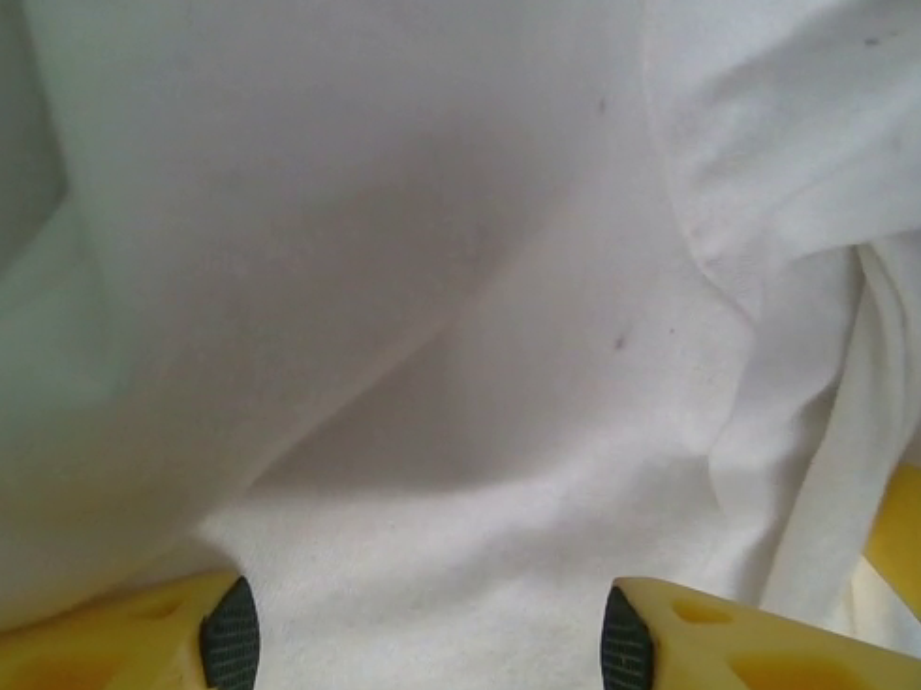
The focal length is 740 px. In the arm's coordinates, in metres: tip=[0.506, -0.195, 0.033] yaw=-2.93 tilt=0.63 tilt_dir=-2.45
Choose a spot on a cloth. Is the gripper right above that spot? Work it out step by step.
Cloth: pixel (521, 245)
Spot straight below the gripper: (382, 574)
Offset right in the picture ~ 0.022 m
Offset up in the picture ~ 0.045 m
Picture right, in the arm's axes = (cos(yaw), sin(yaw)) = (cos(-2.93), sin(-2.93)) = (-0.978, -0.210)
Picture up, in the arm's axes = (-sin(yaw), cos(yaw)) = (0.210, -0.978)
Move = offset right * picture right + offset up * picture up = 0.022 * (-0.978, -0.210) + 0.045 * (0.210, -0.978) = (-0.012, -0.049) m
New position = tip + move = (0.506, -0.195) + (-0.012, -0.049) = (0.494, -0.244) m
Length of the move = sqrt((-0.012)**2 + (-0.049)**2) = 0.050 m
Lined up (within 0.02 m)? 0.050 >= 0.02, so no
